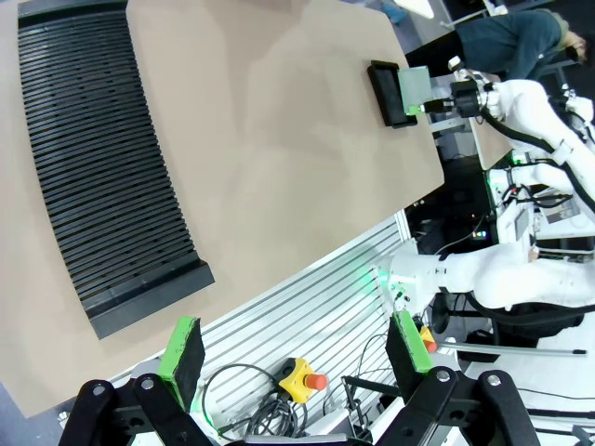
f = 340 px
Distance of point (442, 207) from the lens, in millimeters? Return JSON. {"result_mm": 2019}
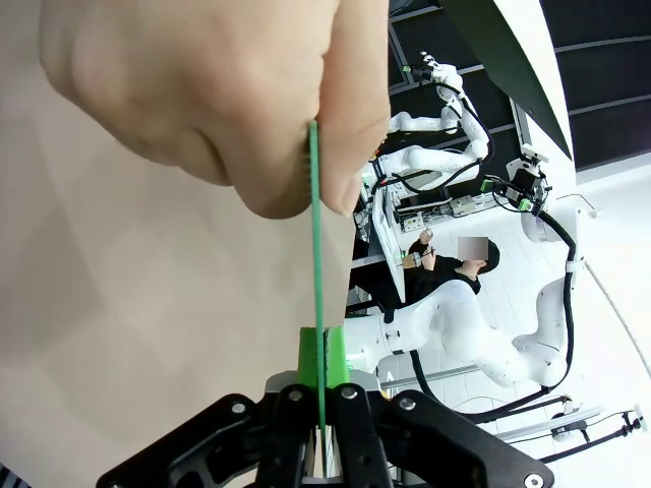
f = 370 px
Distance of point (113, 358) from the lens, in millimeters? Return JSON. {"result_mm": 204}
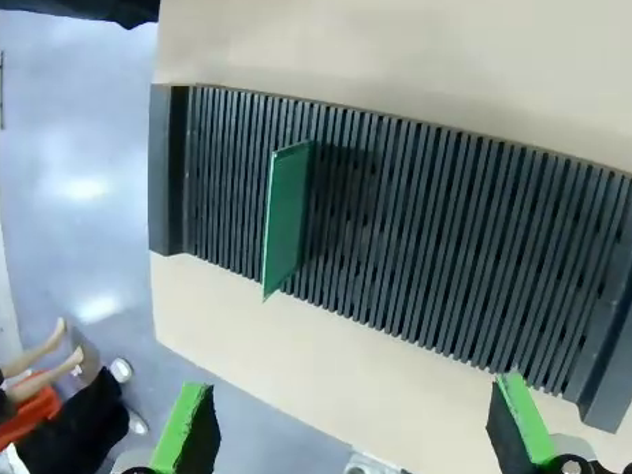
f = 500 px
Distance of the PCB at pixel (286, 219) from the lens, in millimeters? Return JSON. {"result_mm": 407}
